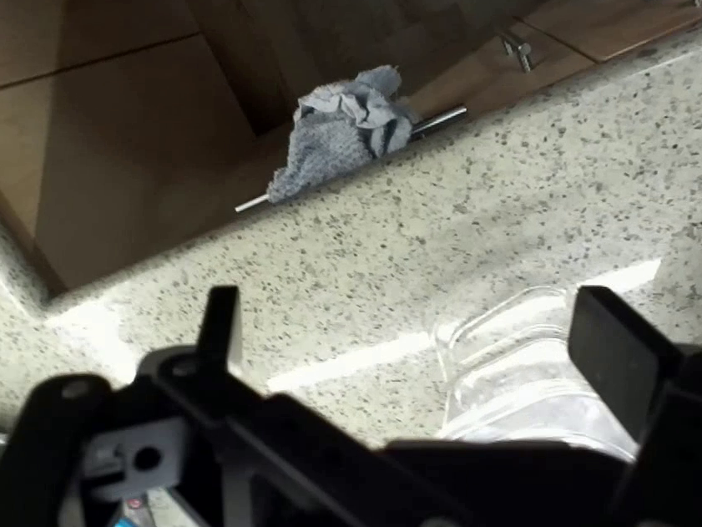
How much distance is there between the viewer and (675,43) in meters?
0.359

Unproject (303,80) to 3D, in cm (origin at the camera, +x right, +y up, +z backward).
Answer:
(-9.5, 36.2, -119.9)

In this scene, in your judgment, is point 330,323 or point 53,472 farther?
point 330,323

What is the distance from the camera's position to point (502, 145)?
1.266 feet

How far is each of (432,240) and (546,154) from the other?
0.088 m

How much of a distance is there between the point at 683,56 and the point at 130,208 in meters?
0.548

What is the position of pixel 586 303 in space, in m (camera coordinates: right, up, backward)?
(0.058, -0.010, -0.159)

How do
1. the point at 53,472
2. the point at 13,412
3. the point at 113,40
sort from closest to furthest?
the point at 53,472 → the point at 13,412 → the point at 113,40

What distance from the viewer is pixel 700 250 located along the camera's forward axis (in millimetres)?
401

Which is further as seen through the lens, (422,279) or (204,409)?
(422,279)

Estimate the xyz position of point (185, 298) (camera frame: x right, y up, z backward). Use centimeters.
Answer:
(-12.6, -2.7, -45.6)

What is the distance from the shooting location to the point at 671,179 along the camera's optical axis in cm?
38.4

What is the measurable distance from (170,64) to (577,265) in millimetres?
729

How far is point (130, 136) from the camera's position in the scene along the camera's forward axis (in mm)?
737

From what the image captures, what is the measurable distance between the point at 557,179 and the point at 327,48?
88.0cm

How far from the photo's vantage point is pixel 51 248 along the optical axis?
54.3 centimetres

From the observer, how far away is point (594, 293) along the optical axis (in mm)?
157

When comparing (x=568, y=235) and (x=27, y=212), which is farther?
(x=27, y=212)

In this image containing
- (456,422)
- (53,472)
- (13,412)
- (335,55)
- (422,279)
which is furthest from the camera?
(335,55)

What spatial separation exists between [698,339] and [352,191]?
0.812 ft

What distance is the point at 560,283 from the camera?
1.381 ft

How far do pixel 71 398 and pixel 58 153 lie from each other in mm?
572

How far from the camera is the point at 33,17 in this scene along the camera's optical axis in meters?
0.637
